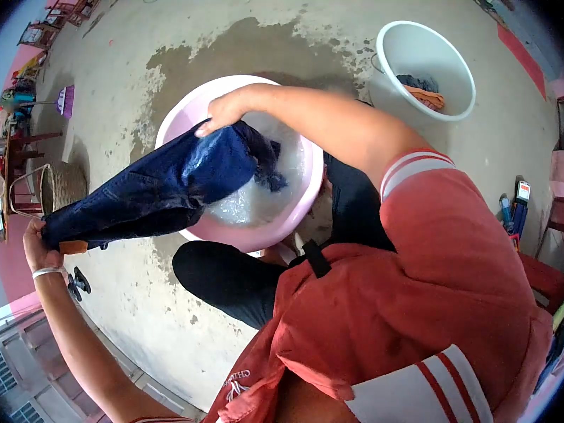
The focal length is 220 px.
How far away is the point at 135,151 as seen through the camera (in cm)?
90.4

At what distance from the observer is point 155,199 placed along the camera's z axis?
39.5 cm

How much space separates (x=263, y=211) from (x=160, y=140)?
1.478 feet

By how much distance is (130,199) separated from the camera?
0.33 m

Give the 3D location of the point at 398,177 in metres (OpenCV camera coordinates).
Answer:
(0.105, -0.031, 0.175)

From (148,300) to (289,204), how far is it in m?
0.96

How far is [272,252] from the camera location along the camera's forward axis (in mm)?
775

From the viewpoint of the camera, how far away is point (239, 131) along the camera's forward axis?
0.39m

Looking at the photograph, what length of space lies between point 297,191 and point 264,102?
18.61 inches

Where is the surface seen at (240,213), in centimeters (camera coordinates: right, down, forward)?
(-14.6, 0.5, 76.2)

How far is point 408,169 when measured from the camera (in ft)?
0.55

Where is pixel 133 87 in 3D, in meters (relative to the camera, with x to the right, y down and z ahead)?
(-0.806, -0.696, 0.832)

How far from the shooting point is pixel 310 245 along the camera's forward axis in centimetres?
49.8

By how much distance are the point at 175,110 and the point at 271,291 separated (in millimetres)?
644

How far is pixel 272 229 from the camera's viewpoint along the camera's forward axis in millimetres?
676

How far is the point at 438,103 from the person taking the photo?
52.5cm
